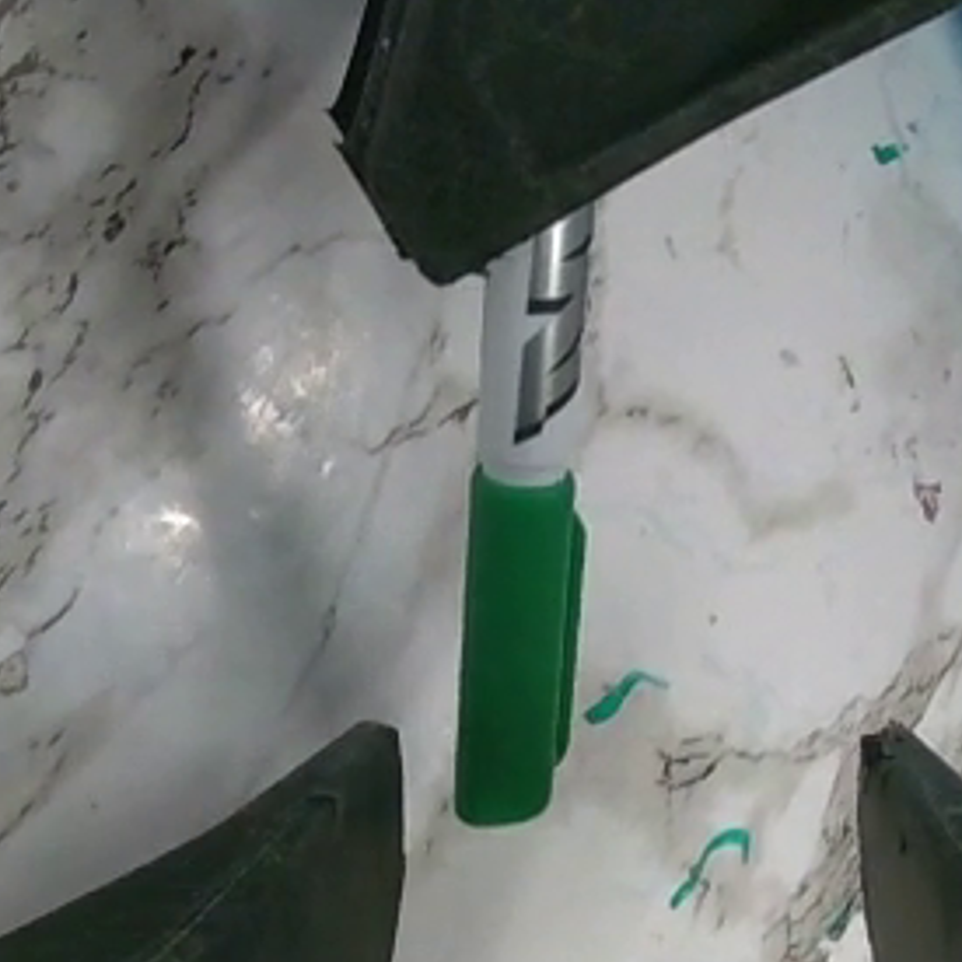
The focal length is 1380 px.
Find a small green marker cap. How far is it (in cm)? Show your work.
Location: (526, 536)
Endpoints: (509, 822), (529, 487)
Size in pixels = sqrt((529 - 509)^2 + (822 - 487)^2) = 336 px
Physical size: about 3.7 cm
Distance = focal length * physical size / size in pixels = 1380 * 3.7 / 336 = 15.2 cm
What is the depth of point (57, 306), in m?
0.151
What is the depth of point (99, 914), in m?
0.092
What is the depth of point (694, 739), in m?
0.219
